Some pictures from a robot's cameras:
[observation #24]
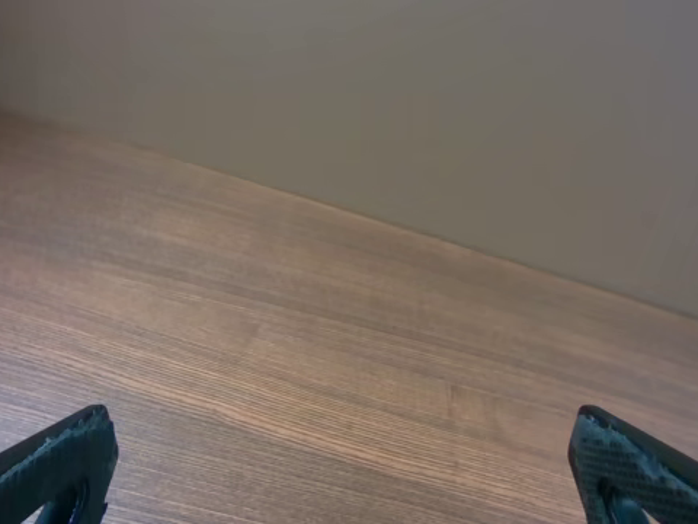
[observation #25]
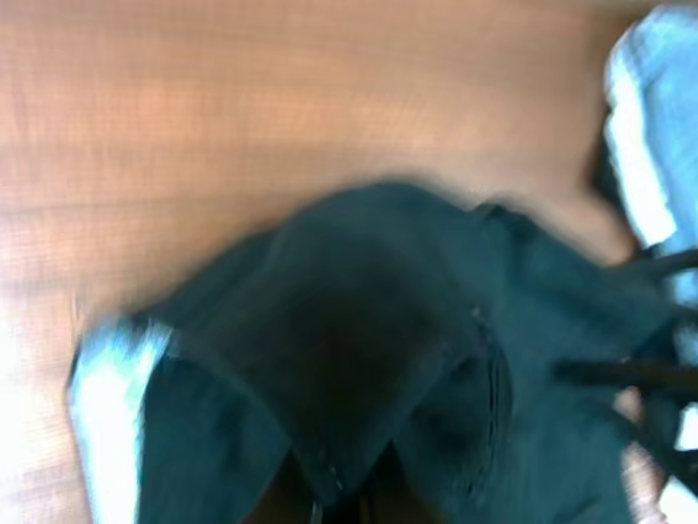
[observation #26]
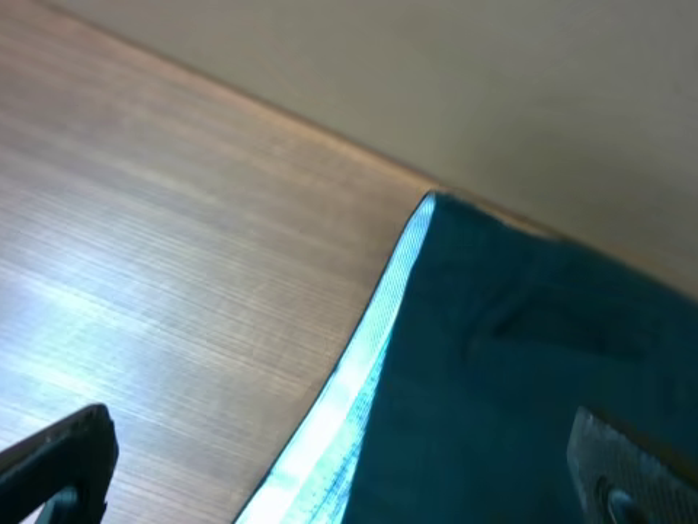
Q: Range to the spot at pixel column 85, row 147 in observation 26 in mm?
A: 334
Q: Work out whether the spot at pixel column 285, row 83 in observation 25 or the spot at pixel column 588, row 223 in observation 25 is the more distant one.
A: spot at pixel column 588, row 223 in observation 25
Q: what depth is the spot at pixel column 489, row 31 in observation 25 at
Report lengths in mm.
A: 481
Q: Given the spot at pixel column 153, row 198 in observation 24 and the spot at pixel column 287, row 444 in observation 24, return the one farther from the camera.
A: spot at pixel column 153, row 198 in observation 24
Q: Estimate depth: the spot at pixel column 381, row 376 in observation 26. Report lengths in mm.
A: 300
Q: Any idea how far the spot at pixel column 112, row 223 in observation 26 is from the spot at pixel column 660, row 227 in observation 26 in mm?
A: 367
